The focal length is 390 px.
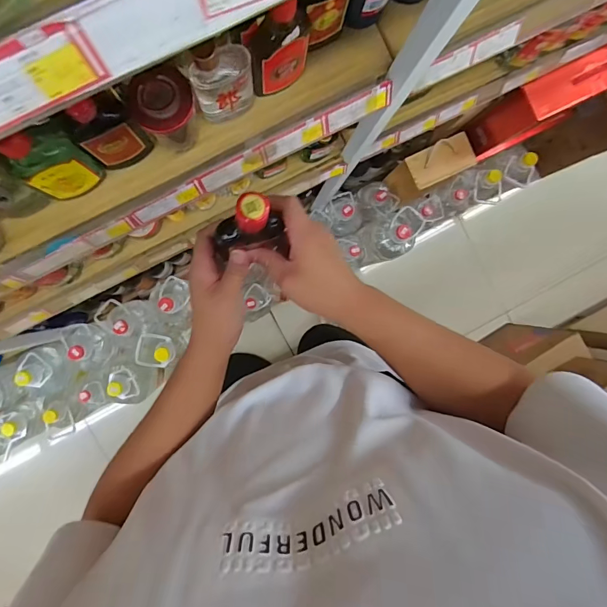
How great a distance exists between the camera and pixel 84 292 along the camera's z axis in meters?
0.77

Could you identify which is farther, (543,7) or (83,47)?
(543,7)

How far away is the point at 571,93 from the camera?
3.222ft

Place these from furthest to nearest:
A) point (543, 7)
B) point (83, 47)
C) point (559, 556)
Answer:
point (543, 7) > point (83, 47) > point (559, 556)

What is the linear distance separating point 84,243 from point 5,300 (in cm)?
40.4

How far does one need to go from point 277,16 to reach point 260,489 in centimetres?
42.6

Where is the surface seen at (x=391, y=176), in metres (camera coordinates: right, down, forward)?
(0.286, -0.419, 1.309)

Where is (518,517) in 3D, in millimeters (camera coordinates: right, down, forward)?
(107, 107, 199)

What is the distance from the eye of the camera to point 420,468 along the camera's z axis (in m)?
0.25

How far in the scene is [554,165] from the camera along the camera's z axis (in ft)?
4.84

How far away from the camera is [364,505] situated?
0.782 feet

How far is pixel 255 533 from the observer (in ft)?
0.81

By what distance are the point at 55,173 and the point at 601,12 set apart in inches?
37.72

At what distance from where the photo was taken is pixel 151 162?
0.48 metres

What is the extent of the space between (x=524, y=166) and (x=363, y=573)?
56.81 inches

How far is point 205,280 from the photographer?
15.61 inches

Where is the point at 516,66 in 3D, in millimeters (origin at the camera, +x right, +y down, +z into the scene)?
(424, -476, 811)

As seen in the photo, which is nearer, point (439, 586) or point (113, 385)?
point (439, 586)

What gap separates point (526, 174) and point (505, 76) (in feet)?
1.92

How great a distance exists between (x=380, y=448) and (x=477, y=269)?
1.56 metres

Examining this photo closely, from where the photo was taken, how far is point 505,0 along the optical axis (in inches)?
20.18

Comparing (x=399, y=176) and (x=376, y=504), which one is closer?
(x=376, y=504)

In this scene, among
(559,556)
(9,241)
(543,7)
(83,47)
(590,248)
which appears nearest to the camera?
(559,556)
